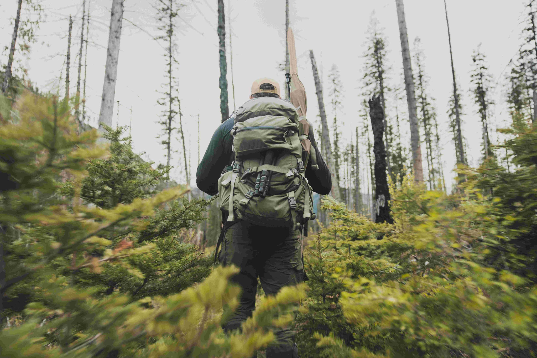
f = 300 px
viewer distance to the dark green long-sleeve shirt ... 1.82 metres.
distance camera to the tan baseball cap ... 1.83 metres.
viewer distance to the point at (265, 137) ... 1.49 metres.
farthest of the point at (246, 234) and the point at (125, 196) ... The point at (125, 196).
